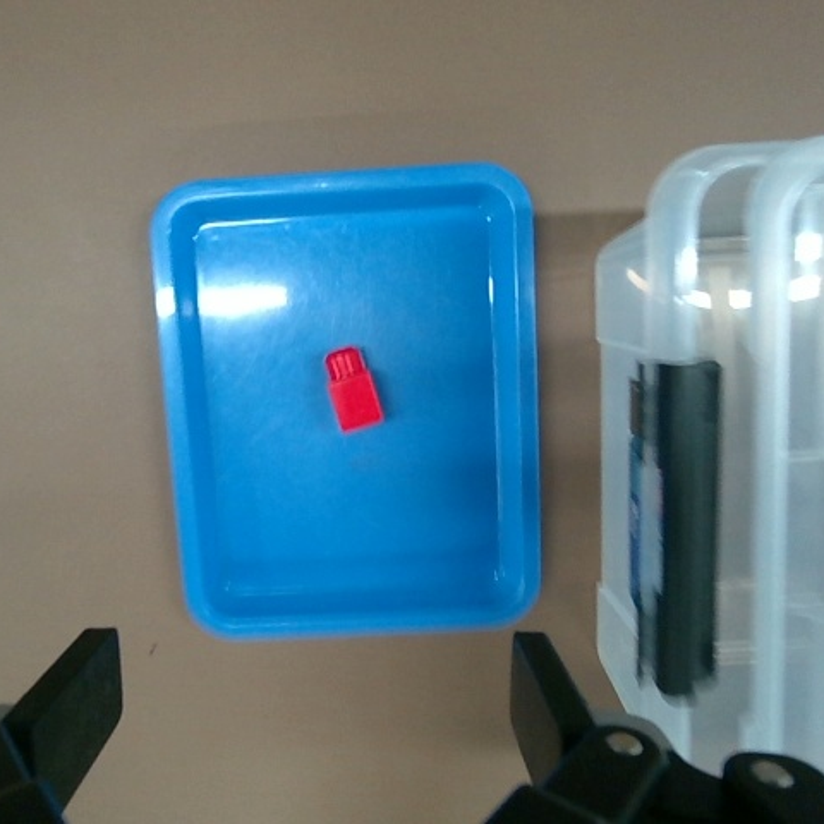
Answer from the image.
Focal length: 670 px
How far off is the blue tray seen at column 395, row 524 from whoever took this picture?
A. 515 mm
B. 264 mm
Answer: A
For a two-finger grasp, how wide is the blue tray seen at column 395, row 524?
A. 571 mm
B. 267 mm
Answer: B
